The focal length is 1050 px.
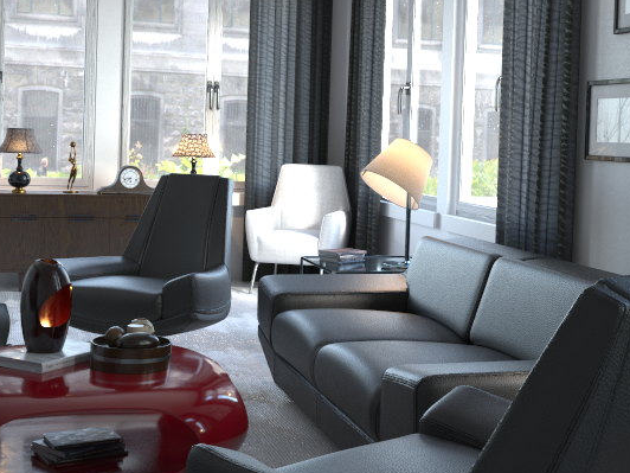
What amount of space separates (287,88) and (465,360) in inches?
169

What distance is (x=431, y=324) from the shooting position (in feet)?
12.8

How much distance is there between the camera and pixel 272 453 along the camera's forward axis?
11.1 feet

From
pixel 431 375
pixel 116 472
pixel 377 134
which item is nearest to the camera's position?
pixel 431 375

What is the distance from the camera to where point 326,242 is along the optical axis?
6574mm

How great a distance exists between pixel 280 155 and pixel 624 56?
354cm

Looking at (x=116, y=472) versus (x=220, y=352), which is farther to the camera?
(x=220, y=352)

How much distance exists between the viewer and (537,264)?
3409 mm

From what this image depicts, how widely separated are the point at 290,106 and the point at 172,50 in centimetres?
89

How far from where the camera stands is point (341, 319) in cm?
380

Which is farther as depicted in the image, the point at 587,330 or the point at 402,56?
the point at 402,56

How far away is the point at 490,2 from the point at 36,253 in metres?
3.15

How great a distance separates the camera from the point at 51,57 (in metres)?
6.91

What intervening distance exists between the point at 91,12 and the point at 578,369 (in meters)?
5.91

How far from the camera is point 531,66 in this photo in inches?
181

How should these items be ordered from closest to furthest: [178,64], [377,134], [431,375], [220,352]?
[431,375], [220,352], [377,134], [178,64]

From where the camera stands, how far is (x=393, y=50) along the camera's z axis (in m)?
6.82

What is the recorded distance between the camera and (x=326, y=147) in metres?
7.35

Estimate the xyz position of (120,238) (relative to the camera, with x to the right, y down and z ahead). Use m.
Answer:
(-1.22, 0.01, 6.64)

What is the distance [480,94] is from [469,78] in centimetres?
17

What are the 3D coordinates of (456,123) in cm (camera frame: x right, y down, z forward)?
(78, -62, 577)

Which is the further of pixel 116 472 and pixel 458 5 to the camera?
pixel 458 5

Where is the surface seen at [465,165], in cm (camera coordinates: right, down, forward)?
(83, -39, 570)
